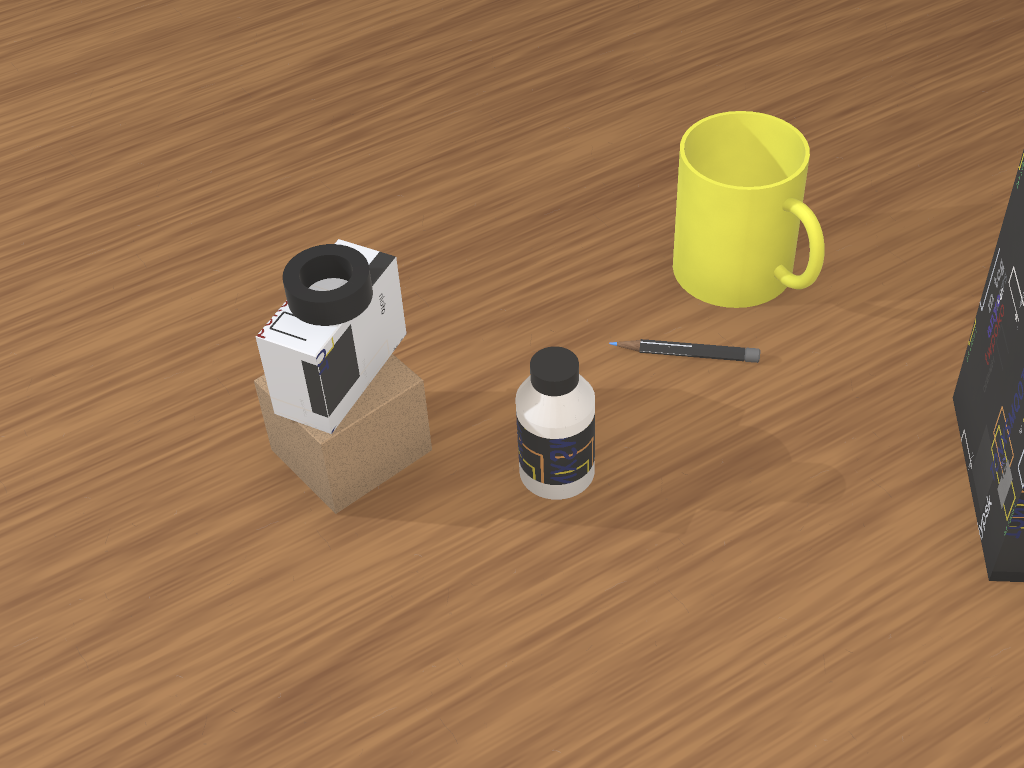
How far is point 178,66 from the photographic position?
1.256 m

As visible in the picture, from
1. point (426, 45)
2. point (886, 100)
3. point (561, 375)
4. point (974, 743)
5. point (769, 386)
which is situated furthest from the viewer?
point (426, 45)

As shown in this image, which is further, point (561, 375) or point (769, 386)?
point (769, 386)

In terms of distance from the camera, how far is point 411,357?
98.8 cm

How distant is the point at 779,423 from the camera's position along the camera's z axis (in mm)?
931

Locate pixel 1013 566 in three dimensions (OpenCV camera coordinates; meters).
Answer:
(0.301, 0.109, 0.824)

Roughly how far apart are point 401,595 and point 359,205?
15.07 inches

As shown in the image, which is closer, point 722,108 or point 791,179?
point 791,179

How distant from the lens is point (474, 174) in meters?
1.130

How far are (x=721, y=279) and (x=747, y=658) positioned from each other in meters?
0.301

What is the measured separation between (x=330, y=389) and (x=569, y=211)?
13.35 inches

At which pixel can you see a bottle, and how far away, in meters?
(556, 426), 0.843 meters

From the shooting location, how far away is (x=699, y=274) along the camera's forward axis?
1.001m

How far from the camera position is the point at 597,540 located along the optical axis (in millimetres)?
870

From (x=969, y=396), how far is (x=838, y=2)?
21.06 inches

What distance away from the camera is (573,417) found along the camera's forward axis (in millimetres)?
843

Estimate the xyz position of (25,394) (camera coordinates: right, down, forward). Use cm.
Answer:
(-34.6, 0.7, 97.8)

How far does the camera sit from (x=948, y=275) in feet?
3.362

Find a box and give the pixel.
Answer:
(334, 354)
